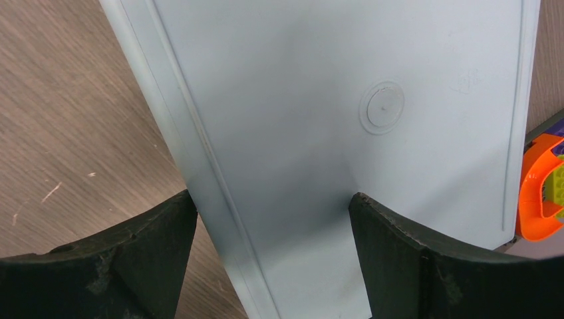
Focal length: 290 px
Prompt: To grab the blue basket at (x=320, y=133), do I steer left or right?
Response: right

Prompt: How far forward along the approach axis does the blue basket at (x=320, y=133) sit relative to the gripper's fingertips, in centimetres?
Response: around 1.1 centimeters

